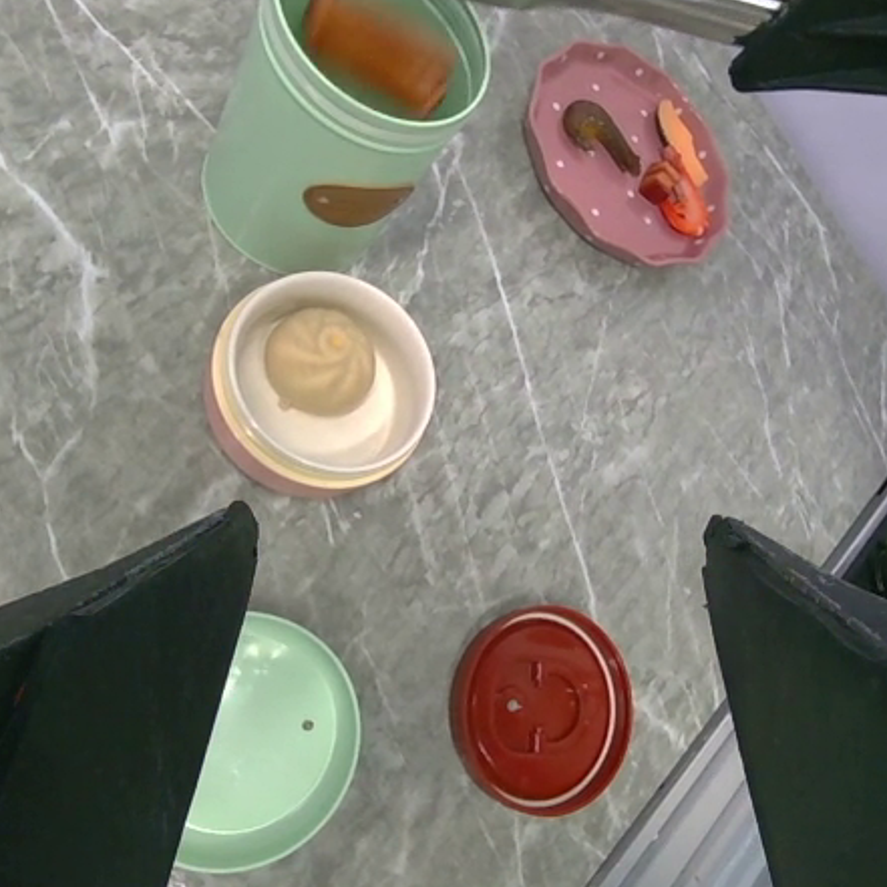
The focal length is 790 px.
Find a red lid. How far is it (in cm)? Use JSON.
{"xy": [540, 715], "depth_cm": 46.3}
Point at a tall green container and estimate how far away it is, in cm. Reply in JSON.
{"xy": [312, 159], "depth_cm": 36.1}
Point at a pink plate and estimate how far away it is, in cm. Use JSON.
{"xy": [594, 196], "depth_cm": 59.7}
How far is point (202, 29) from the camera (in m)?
0.476
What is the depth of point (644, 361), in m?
0.591
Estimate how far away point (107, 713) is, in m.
0.096
